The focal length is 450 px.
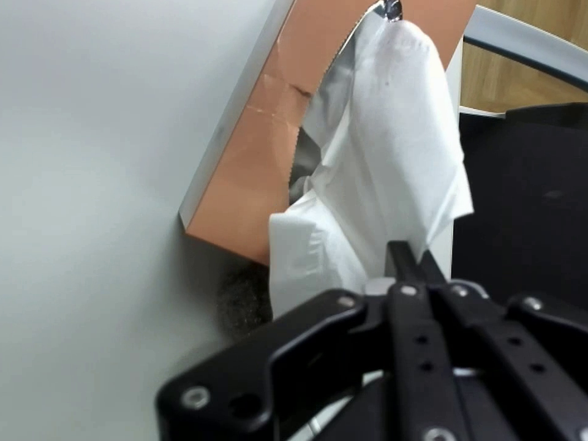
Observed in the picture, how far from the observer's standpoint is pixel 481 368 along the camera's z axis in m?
0.098

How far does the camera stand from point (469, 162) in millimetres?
617

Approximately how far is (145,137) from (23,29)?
11.1 cm

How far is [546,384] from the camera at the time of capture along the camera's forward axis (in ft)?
0.261

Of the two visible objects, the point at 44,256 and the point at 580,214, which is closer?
the point at 44,256

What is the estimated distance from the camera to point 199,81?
1.269 ft

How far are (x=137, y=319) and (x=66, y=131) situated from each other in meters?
0.164

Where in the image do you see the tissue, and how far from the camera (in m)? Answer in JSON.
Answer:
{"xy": [394, 135], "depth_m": 0.171}

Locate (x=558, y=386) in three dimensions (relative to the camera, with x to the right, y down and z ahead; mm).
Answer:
(48, 30, 79)

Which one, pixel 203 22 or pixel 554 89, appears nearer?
pixel 203 22

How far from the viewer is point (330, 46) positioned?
0.285 m

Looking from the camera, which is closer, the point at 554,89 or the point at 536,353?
the point at 536,353

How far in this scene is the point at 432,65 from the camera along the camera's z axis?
0.571 ft

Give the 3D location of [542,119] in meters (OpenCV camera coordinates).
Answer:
(0.366, -0.149, 0.638)

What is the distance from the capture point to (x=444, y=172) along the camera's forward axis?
16.1 cm

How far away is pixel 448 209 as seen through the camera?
15.9cm

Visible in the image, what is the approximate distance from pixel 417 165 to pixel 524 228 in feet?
1.555

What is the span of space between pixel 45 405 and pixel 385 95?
37.7 centimetres
